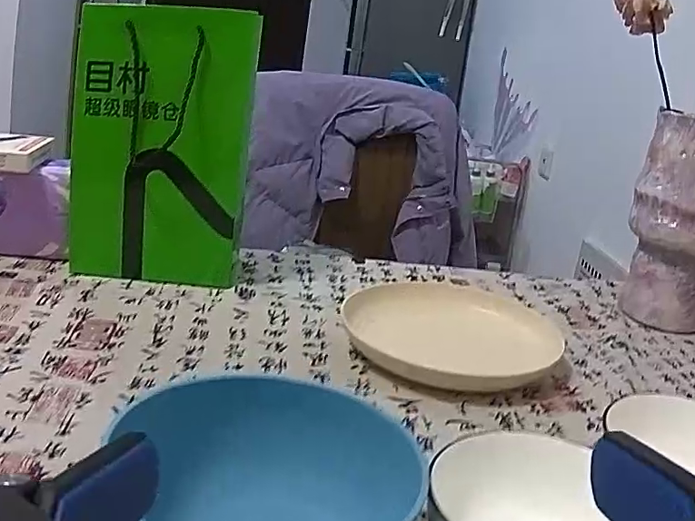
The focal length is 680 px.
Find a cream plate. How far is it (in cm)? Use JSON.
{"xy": [432, 332], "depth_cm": 64.8}
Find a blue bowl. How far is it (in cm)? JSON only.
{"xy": [291, 488], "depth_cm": 36.2}
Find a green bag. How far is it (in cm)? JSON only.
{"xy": [164, 78], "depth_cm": 61.6}
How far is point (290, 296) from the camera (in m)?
0.694
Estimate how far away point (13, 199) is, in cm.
65.2
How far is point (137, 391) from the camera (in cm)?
46.9
